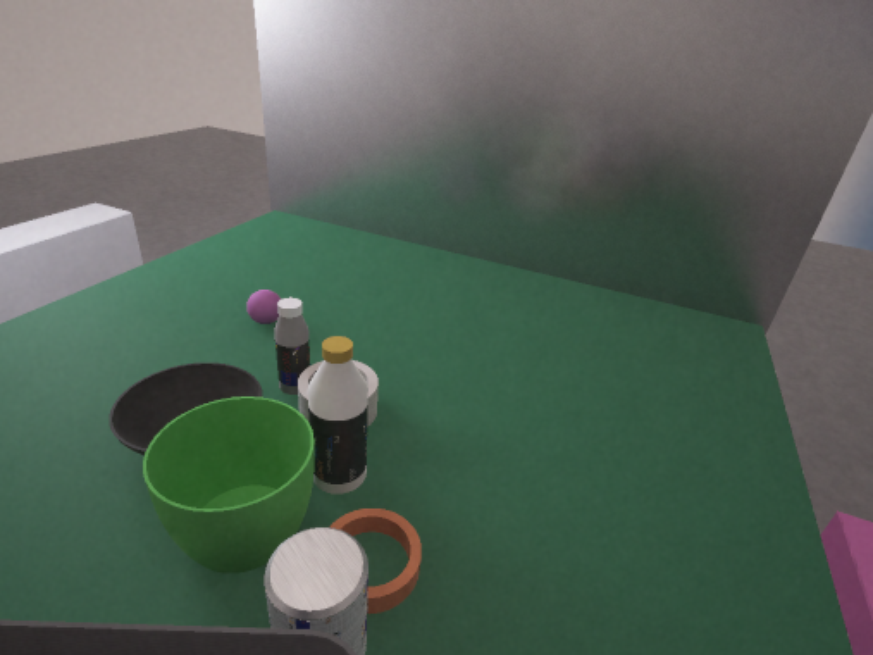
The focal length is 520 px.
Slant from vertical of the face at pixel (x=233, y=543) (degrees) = 7
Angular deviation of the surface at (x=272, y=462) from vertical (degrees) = 16
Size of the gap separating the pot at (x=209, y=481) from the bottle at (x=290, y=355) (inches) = 5.6
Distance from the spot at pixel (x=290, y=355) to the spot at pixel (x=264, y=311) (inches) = 7.2
